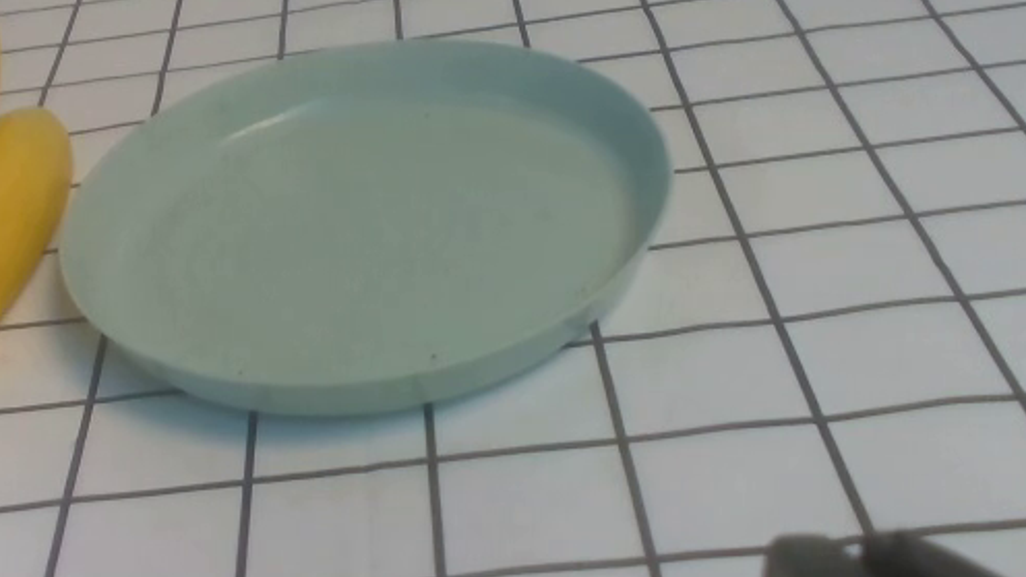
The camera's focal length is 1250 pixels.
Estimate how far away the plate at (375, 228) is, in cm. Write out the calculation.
Real size ≈ 18.4 cm
Opposite edges: (66, 279), (668, 179)
Size in the image = √((668 - 66)² + (279 - 179)²) = 610 px
Depth = focal length × real size / size in the image = 1250 × 18.4 / 610 = 37.7 cm
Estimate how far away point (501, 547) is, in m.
0.297
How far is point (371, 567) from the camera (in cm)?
29.7
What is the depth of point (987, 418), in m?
0.309
